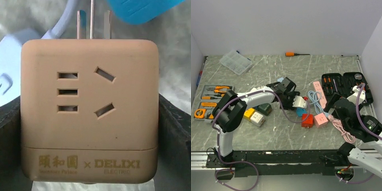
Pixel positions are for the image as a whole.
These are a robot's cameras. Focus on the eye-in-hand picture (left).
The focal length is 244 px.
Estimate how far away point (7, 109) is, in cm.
10.2
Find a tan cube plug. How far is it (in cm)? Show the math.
Position in the image: (116, 54)
Opposite edges: (20, 110), (158, 110)
Apparent size = 158 - 20 = 138 px
Physical size: about 5.5 cm
Distance = focal length * physical size / apparent size = 244 * 5.5 / 138 = 9.7 cm
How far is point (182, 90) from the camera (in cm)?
16.7
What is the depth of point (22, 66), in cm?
9.6
